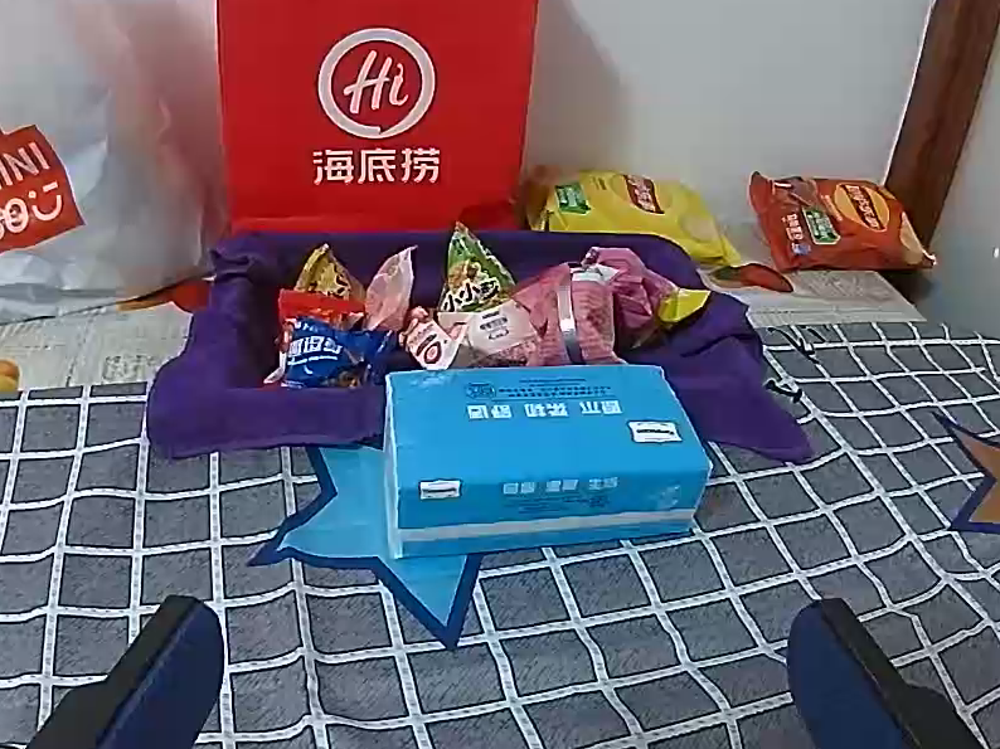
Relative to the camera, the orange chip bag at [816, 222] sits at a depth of 69 cm.
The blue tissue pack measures 9 cm across.
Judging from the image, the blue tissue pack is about 16 cm long.
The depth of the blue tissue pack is 36 cm.
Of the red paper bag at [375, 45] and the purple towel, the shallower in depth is the purple towel.
